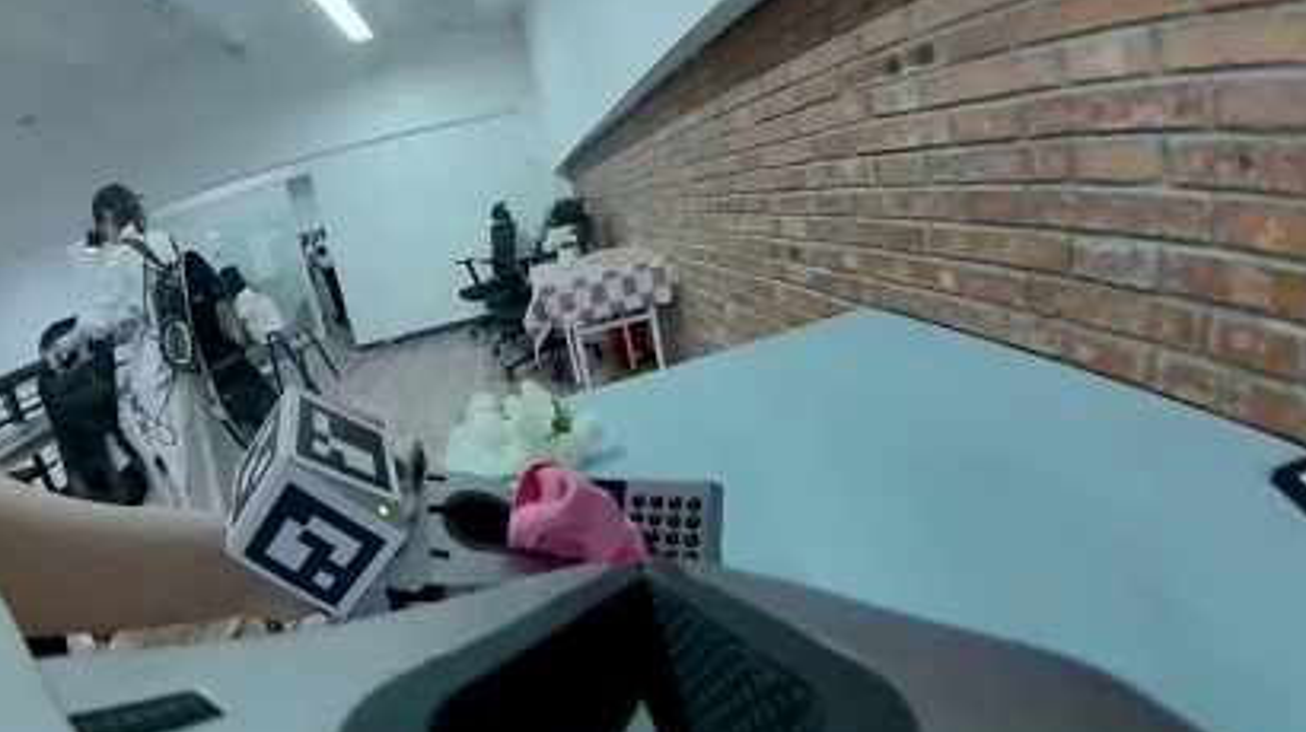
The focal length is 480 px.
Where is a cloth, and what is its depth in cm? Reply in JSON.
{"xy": [574, 513], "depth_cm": 25.3}
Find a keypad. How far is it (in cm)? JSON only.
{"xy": [676, 520], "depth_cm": 30.8}
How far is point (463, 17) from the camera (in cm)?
411.7
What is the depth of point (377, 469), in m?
0.218
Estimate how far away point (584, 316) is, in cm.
197.1
